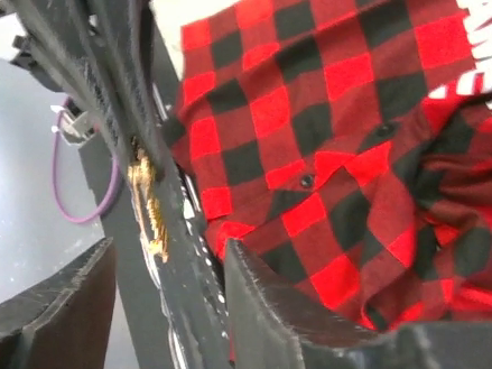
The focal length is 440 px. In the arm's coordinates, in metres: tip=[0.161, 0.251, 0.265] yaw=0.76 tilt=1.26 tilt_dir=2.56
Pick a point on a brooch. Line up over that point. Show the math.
Brooch: at (155, 224)
Where the gripper would land: (360, 297)
Gap right in the image ≈ -0.003 m
Gap up in the image ≈ 0.007 m
Image right, in the arm's axes = (cos(yaw), sin(yaw)) = (cos(0.76), sin(0.76)) = (0.725, 0.689)
Image up, in the arm's axes = (-sin(yaw), cos(yaw)) = (-0.689, 0.725)
Move = gap right · image right + gap up · image up = -0.003 · (0.725, 0.689) + 0.007 · (-0.689, 0.725) = (-0.007, 0.003) m
New position = tip + move = (0.161, 0.251) + (-0.007, 0.003) = (0.154, 0.254) m
Length of the move = √((-0.007)² + 0.003²) = 0.008 m
Lined up already (within 0.02 m)? 0.008 < 0.02, so yes
